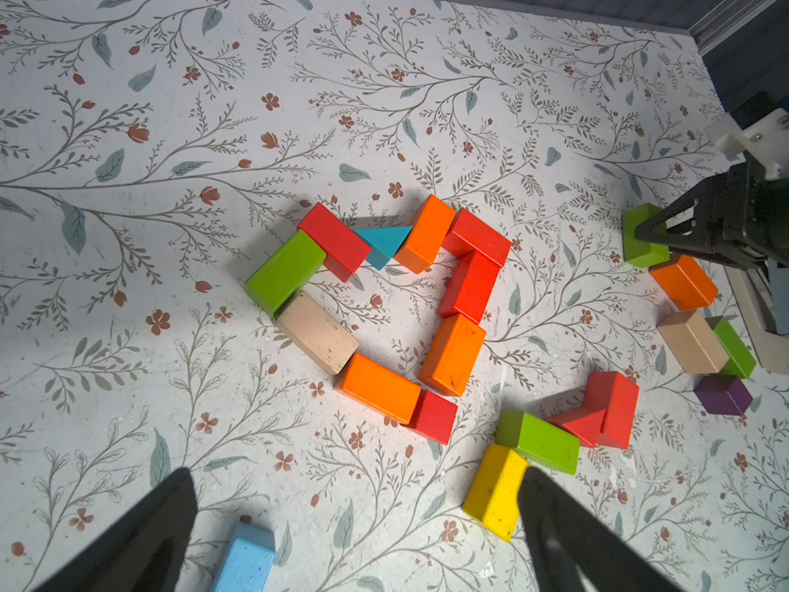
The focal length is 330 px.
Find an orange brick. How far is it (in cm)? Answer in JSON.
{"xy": [459, 340], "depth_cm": 27.9}
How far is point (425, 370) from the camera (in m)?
0.28
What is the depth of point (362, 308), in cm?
29.3
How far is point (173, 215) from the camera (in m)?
0.27
